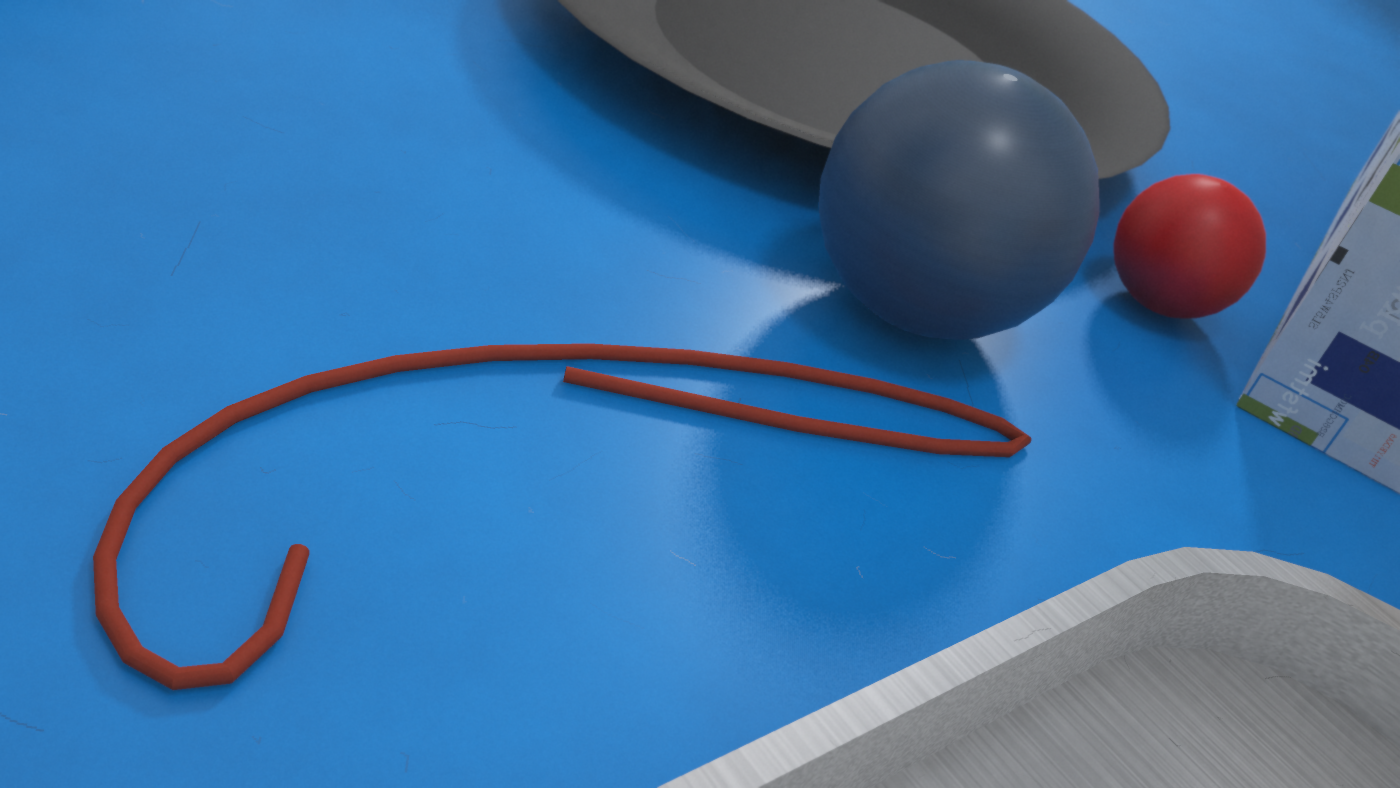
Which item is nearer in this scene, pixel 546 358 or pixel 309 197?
pixel 546 358

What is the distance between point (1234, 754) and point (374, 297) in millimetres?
196

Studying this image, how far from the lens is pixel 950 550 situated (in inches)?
10.77

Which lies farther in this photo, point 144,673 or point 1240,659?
point 1240,659

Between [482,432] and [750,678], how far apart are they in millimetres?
74

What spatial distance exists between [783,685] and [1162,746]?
7.1 centimetres

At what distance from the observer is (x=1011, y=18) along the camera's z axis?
502 mm

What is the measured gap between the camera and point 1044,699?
0.798 ft

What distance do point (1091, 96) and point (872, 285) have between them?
19.2 cm

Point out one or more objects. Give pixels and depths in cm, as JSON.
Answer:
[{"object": "ball", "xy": [1189, 246], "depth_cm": 35.0}]

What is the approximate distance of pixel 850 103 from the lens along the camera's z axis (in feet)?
1.40

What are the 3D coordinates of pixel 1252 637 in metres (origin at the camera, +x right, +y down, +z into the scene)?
(0.109, 0.048, 0.262)

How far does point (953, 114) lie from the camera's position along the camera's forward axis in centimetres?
29.4

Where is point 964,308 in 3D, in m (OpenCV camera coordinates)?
(0.060, -0.020, 0.304)

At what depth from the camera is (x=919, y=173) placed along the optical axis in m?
0.29

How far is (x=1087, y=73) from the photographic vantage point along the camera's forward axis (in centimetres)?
47.2

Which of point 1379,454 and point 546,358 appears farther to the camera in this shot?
point 1379,454

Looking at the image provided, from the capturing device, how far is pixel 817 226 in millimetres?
366
